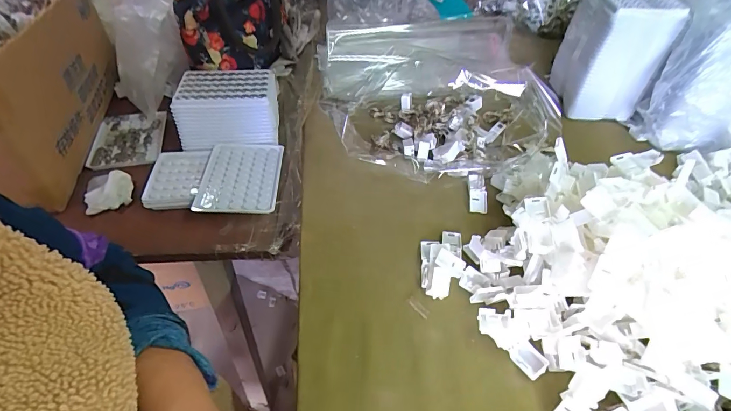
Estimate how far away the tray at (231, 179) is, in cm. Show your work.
Opposite edges: (190, 209), (283, 147)
True span ≈ 14.2 cm
Apparent span = √((283 - 190)² + (209 - 147)²) = 112 px
Focal length ≈ 390 px
Distance from the camera = focal length × true span / apparent span = 390 × 14.2 / 112 = 49.4 cm
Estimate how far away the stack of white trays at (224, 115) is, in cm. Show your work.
Opposite edges: (170, 111), (278, 111)
True span ≈ 15.2 cm
Apparent span = 278 - 170 = 108 px
Distance from the camera = focal length × true span / apparent span = 390 × 15.2 / 108 = 54.9 cm
